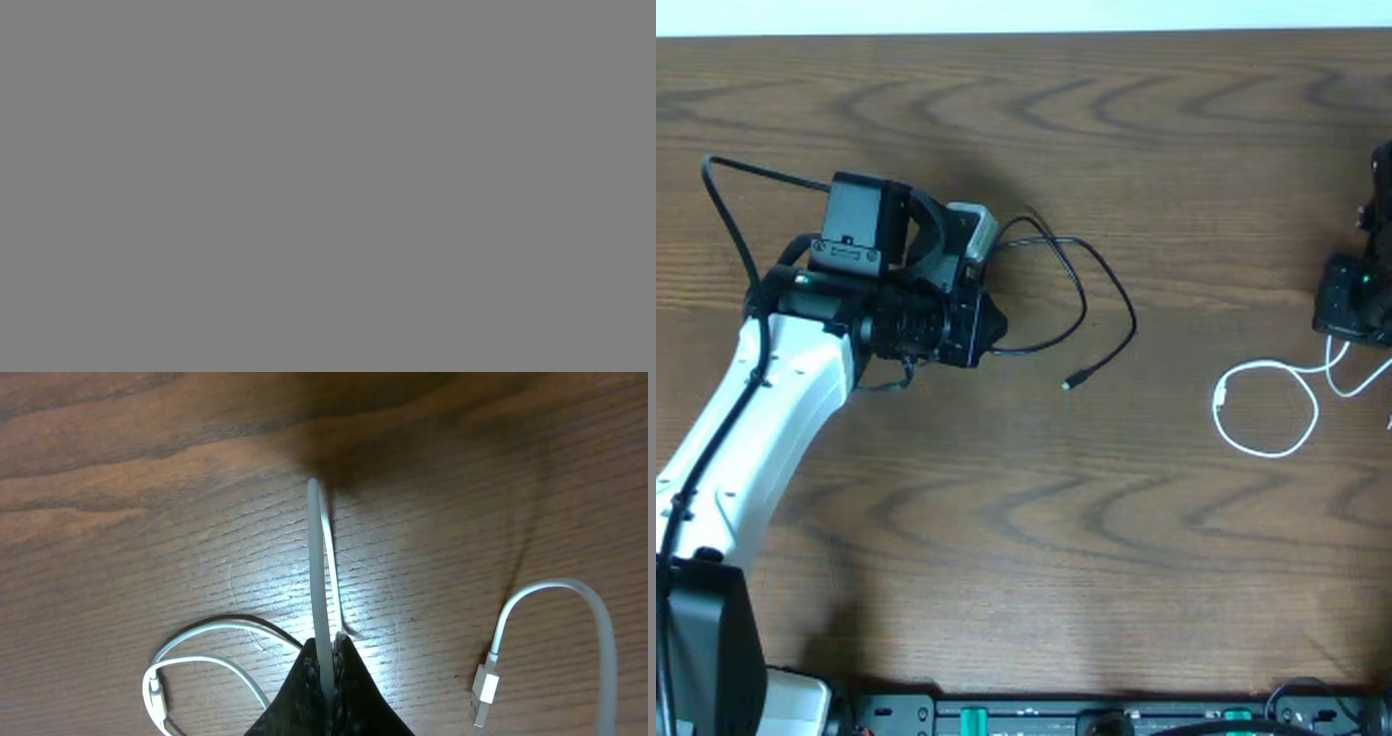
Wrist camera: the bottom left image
- Is the gap between the camera and the white plug @ x=485, y=694 smaller than 0.3 meters? Write 1 for yes and 0 for no.
- 1
- What's the camera's distance to point x=463, y=506?
- 0.137 meters.
- How far is point x=574, y=480 from where the picture was taken?
- 0.131 meters.
- How far does the camera sit from point x=405, y=574?
- 0.149 meters.
- camera to point x=421, y=660 distance pls
- 0.164 meters.
- So is point x=355, y=580 further from the camera than 0.3 meters, would you say? Write 1 for yes and 0 for no.
- 0
- Quick check: how far is point x=616, y=656 from the white plug @ x=485, y=694?
- 0.063 meters.
- What's the camera's distance to point x=616, y=656?
- 0.155 meters.
